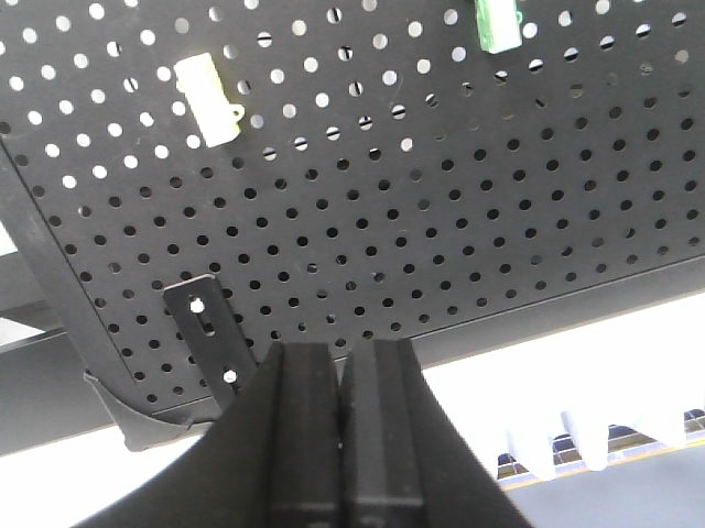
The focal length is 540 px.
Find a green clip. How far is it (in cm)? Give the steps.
Location: (497, 23)
Edge pixels: (477, 26), (520, 26)
Span in pixels = 520 - 477 = 43 px
True span ≈ 1.9 cm
Depth = focal length · true span / span in pixels = 540 · 1.9 / 43 = 23.9 cm
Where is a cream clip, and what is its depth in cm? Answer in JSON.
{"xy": [209, 96], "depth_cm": 23.4}
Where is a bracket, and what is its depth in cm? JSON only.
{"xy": [203, 329], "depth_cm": 29.2}
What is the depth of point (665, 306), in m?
0.298
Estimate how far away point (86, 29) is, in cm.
23.7
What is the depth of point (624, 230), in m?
0.278
